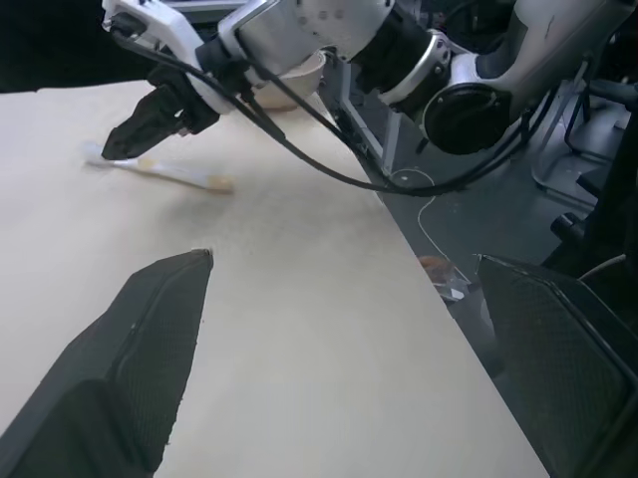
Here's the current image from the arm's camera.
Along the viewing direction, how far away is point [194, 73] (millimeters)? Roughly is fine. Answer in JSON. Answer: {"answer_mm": 305}
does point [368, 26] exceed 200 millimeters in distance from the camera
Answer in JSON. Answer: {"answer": true}
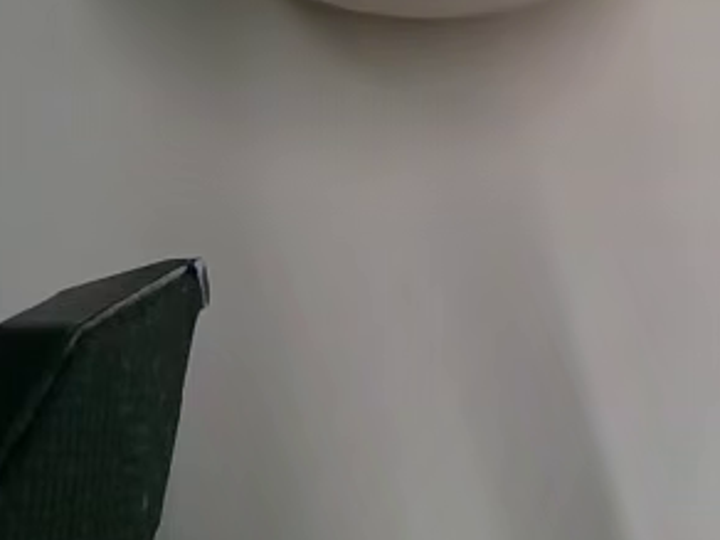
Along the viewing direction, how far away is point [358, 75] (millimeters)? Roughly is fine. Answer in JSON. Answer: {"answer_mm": 223}
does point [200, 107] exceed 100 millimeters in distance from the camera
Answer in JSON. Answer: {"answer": true}
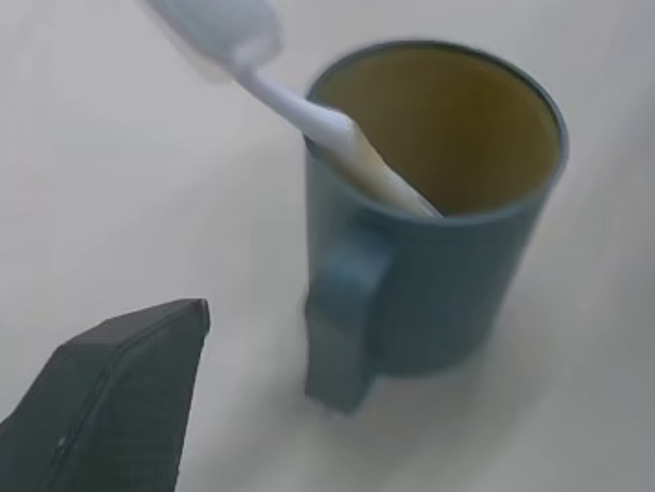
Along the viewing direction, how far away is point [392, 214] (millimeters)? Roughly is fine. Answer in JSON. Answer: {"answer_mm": 205}
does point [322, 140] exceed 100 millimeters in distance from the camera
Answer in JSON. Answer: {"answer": true}
